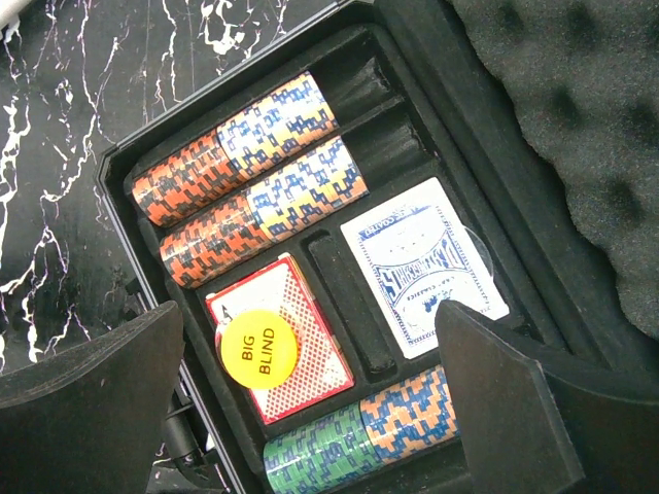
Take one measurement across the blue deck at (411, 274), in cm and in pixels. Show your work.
Real size: about 6.6 cm
Endpoints: (372, 294), (473, 244)
Size in pixels = sqrt((473 - 372)^2 + (294 - 244)^2) = 113 px
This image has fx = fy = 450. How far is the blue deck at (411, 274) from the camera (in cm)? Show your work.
Distance from the camera = focal length * real size / size in pixels = 450 * 6.6 / 113 = 26.3 cm
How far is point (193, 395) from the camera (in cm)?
27.2
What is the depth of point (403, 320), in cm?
26.8
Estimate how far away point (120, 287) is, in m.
0.341
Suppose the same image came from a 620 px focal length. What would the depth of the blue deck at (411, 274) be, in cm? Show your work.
Distance from the camera = focal length * real size / size in pixels = 620 * 6.6 / 113 = 36.2 cm
